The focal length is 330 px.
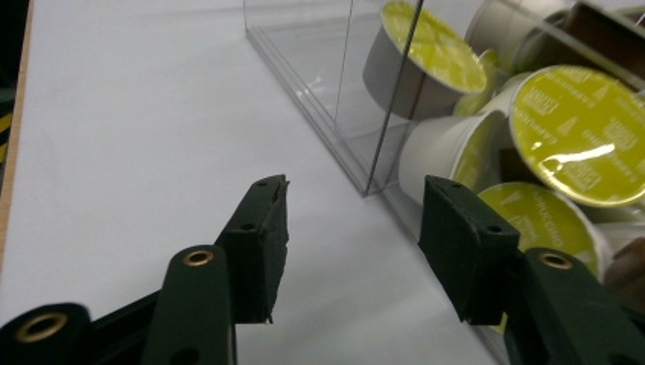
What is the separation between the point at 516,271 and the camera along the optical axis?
0.229 feet

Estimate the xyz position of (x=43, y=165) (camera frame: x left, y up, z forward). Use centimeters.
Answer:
(14.2, 0.9, 16.7)

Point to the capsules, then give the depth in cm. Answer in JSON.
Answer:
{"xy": [578, 130], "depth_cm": 11.1}

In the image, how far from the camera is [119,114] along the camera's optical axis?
196 millimetres

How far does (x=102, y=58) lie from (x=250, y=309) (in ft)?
0.790

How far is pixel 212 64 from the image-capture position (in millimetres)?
239

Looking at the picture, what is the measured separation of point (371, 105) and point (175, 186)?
132 millimetres

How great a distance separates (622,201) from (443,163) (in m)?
0.056

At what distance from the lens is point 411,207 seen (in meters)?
0.170

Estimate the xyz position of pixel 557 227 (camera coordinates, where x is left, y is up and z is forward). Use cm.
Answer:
(-7.5, -1.4, 10.4)

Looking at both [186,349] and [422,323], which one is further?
[422,323]

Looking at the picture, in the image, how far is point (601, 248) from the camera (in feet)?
0.314

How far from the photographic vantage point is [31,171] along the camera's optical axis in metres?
0.164

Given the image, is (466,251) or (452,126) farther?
(452,126)

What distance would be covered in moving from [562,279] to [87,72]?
27.4cm

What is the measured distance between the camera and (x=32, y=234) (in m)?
0.142

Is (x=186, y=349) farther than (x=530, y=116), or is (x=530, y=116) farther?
(x=530, y=116)

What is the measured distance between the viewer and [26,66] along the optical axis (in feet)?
0.719
